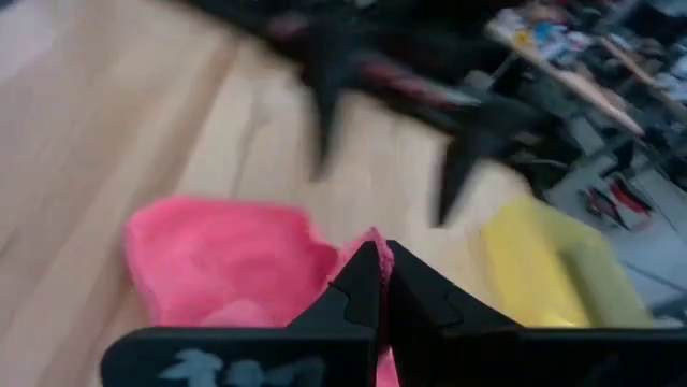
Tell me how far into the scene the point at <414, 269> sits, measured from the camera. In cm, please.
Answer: Approximately 8.2 centimeters.
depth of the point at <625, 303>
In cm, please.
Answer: Its depth is about 44.7 centimeters.
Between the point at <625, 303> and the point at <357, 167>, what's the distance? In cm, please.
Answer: Looks like 38.9 centimeters.
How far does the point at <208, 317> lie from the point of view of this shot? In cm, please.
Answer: Roughly 22.1 centimeters from the viewpoint.
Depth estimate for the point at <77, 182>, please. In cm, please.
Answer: That's 24.6 centimeters.
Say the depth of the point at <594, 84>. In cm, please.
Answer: Roughly 237.7 centimeters from the viewpoint.
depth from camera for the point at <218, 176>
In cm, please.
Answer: Roughly 31.1 centimeters.
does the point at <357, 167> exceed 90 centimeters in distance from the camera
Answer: Nope.
